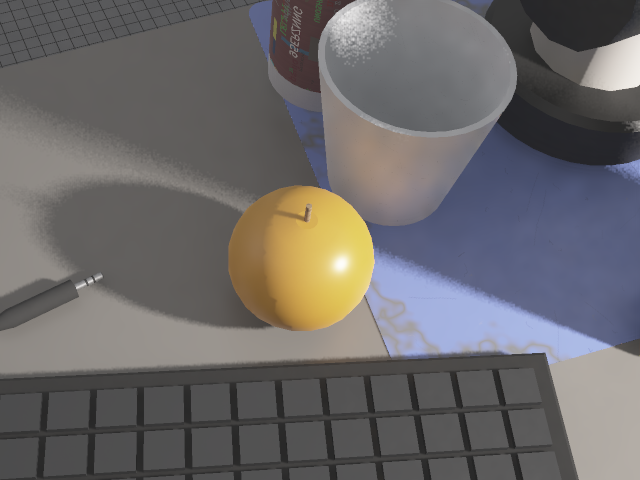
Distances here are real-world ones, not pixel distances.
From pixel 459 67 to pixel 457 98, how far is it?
1.6 cm

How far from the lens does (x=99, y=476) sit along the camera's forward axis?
350 mm

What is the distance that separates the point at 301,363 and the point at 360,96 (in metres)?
0.14

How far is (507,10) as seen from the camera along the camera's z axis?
1.620 ft

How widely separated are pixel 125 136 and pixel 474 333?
204 millimetres

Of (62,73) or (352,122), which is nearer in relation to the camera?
(352,122)

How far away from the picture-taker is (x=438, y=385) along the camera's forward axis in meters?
0.38

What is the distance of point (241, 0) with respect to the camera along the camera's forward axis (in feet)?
5.14

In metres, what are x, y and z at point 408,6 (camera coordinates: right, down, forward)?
(0.042, -0.110, 0.422)

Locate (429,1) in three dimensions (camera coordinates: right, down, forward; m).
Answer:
(0.051, -0.112, 0.419)

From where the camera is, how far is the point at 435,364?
39.2 centimetres

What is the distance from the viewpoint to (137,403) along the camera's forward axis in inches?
14.50

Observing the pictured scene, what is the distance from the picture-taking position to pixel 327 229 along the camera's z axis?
37.2 centimetres

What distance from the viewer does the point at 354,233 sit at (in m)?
0.38

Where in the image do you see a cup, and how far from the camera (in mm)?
[410,89], 457 mm

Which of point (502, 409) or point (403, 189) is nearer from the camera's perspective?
point (502, 409)

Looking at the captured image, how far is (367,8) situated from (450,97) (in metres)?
0.06

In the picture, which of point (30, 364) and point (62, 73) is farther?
point (62, 73)
